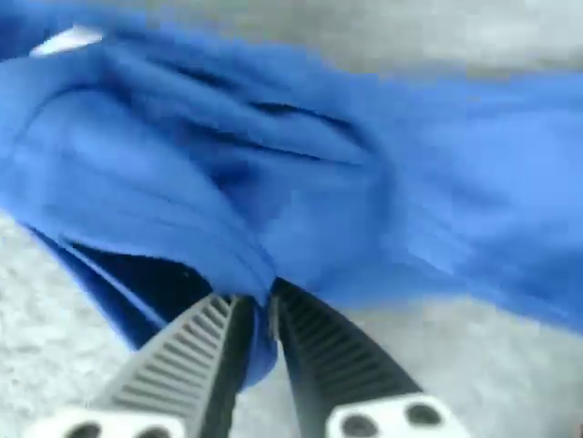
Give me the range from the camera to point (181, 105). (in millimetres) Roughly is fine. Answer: 166
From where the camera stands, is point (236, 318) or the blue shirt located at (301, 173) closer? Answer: point (236, 318)
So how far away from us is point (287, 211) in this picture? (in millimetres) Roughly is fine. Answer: 184
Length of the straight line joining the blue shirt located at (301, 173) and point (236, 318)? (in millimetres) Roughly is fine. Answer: 84
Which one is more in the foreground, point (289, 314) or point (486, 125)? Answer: point (289, 314)
